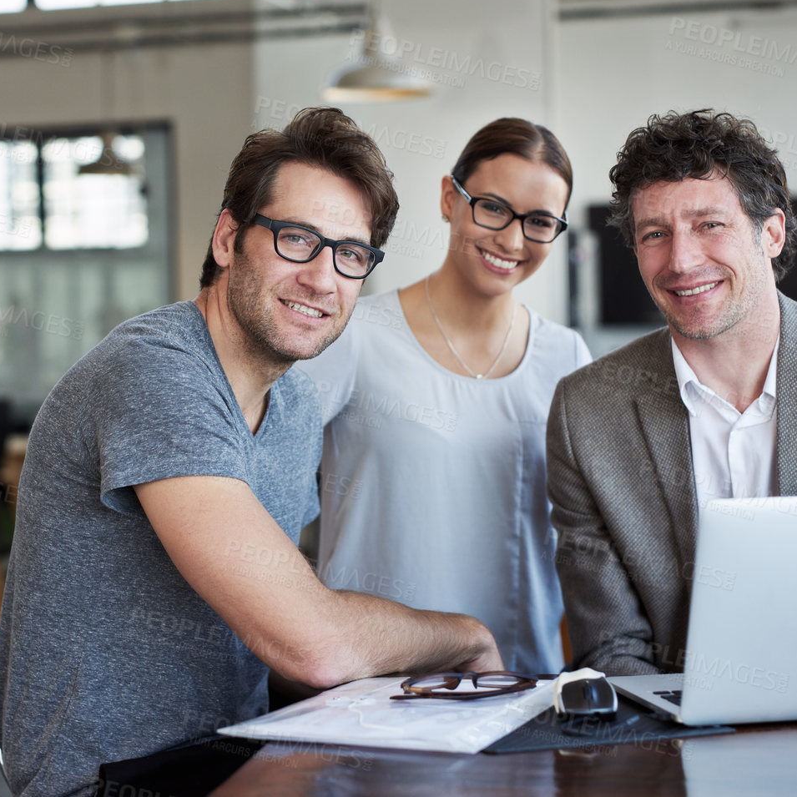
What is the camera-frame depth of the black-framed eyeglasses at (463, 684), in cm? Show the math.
Edge pixels: (401, 687), (537, 683)
Actual size across the line of sight ≈ 18.3 cm
Apparent size = √((537 − 401)² + (687 − 683)²) = 136 px
Focal length ≈ 1260 px
Distance = focal length × actual size ÷ apparent size = 1260 × 18.3 ÷ 136 = 169.5 cm
